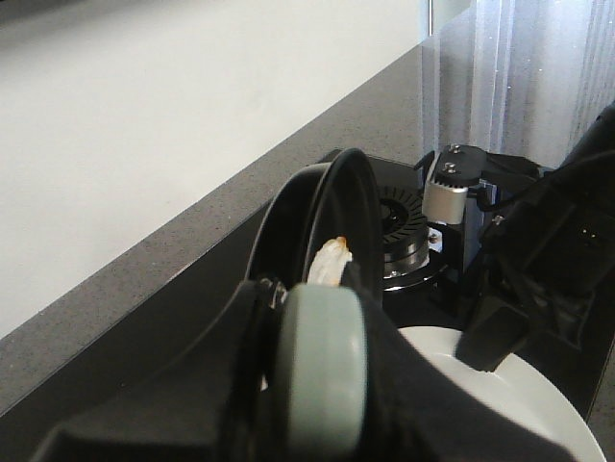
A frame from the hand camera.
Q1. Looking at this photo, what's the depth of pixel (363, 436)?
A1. Looks like 8.2 cm.

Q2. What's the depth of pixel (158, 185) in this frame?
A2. Maybe 60.6 cm.

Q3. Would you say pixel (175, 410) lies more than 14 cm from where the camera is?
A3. No.

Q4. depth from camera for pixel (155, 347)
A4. The camera is 47.8 cm from pixel (155, 347).

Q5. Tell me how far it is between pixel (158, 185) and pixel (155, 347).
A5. Roughly 21.7 cm.

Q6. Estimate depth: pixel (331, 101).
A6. Maybe 86.2 cm.

